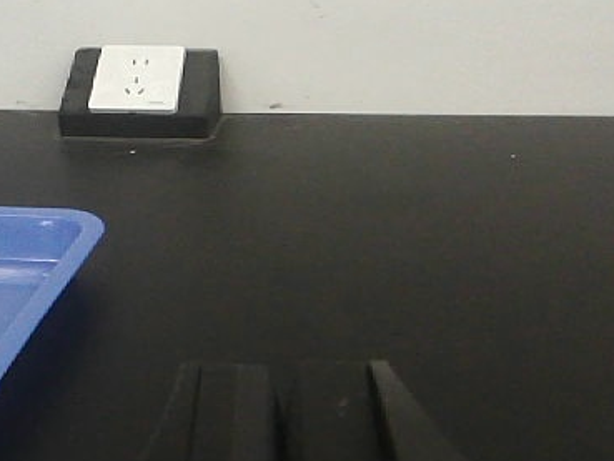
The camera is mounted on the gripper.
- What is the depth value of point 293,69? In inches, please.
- 33.6 in, roughly.
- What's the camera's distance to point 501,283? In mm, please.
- Maybe 525 mm.
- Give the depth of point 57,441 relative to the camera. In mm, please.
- It's 386 mm away.
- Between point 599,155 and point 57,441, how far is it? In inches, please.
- About 21.2 in, straight-line.
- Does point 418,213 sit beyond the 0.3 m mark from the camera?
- Yes
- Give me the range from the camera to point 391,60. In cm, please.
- I'd estimate 84.5 cm.
